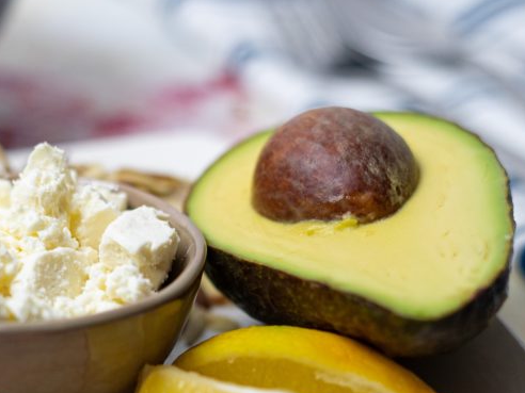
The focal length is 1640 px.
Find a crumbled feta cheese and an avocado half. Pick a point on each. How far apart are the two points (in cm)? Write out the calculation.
Crumbled feta cheese: pixel (16, 247), depth ≈ 41.5 cm
Avocado half: pixel (377, 259), depth ≈ 40.9 cm
Offset in the image plane ≈ 9.1 cm
Depth offset = 41.5 - 40.9 = 0.6 cm
Distance = √(offset in the image plane² + depth offset²) = √(9.1² + 0.6²) = 9.1 cm
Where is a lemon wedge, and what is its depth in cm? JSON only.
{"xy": [333, 378], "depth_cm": 40.2}
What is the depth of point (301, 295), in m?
0.41
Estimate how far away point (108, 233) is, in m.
0.41
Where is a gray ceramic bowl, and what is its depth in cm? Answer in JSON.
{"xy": [18, 349], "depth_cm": 39.1}
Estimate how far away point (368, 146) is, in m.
0.43
